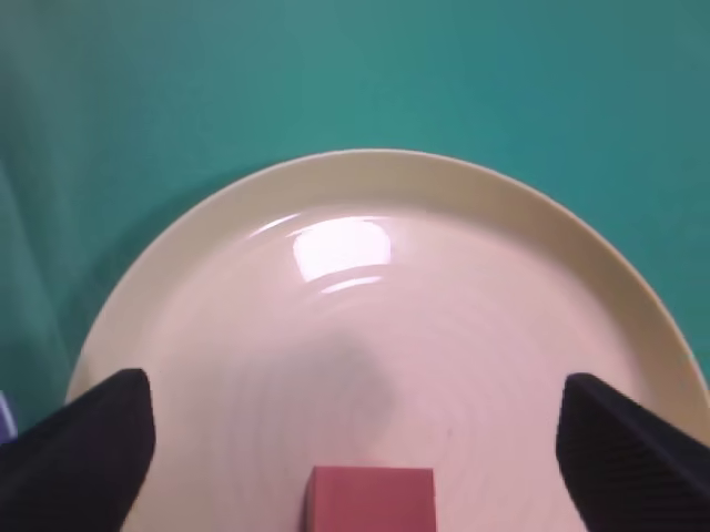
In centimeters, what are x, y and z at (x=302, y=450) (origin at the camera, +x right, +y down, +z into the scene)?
(-1.8, 6.6, 17.6)

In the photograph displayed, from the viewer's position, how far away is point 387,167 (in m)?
0.203

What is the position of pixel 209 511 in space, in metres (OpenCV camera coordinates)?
(-0.044, 0.079, 0.163)

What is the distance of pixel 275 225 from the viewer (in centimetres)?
20.4

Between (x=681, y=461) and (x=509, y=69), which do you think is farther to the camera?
(x=509, y=69)

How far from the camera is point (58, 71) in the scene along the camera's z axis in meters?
0.218

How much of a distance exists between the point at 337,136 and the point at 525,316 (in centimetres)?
10.6

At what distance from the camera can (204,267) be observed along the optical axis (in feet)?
0.617

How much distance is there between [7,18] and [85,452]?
0.204 m

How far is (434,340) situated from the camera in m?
0.196

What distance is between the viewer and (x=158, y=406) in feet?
0.566

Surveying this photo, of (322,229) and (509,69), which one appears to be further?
(509,69)

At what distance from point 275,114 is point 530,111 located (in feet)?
0.393

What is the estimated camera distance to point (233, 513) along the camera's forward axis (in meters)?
0.164

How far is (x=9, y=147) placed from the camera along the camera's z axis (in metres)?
0.205

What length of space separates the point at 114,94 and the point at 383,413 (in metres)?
0.163

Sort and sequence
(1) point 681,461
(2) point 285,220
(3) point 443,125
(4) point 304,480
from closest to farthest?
(1) point 681,461 < (4) point 304,480 < (2) point 285,220 < (3) point 443,125

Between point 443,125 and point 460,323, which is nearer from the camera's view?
point 460,323

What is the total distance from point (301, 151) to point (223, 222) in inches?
2.10

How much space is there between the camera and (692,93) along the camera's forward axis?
0.286m

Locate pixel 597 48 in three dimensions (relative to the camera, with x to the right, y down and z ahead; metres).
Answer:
(0.124, -0.102, 0.284)

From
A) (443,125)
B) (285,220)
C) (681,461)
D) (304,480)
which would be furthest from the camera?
(443,125)

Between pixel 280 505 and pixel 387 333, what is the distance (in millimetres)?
66
